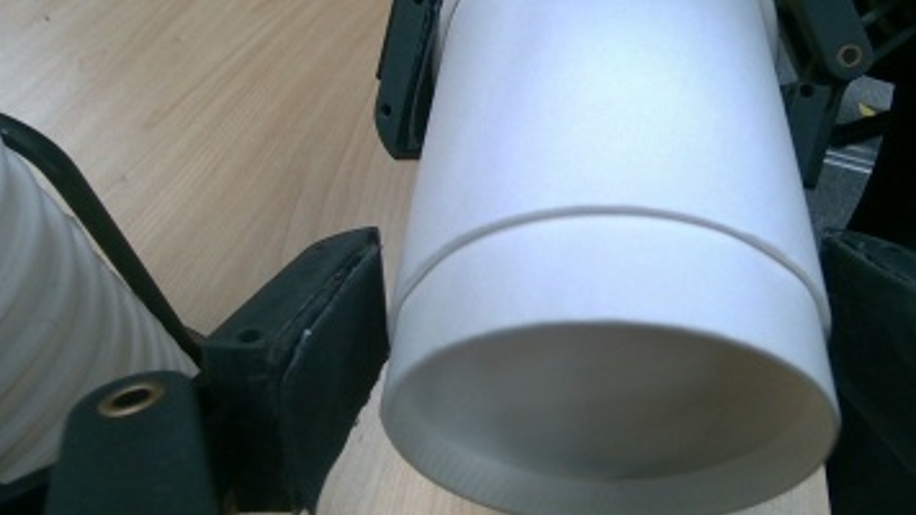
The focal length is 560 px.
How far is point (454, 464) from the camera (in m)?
0.079
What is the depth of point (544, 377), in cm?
6.7
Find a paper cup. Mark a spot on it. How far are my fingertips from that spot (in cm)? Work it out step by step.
Where the fingertips would meet: at (588, 258), depth ≈ 11.2 cm
Paper cup: at (608, 397), depth ≈ 6.9 cm
Ahead = object depth − fingertip depth = 6.9 − 11.2 = -4.3 cm
Right of the fingertips ≈ -0.2 cm
Down from the fingertips ≈ 1.5 cm
Straight-line distance = √(ahead² + right² + down²) = √((-4.3)² + (-0.2)² + 1.5²) = 4.6 cm
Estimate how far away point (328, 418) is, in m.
0.073
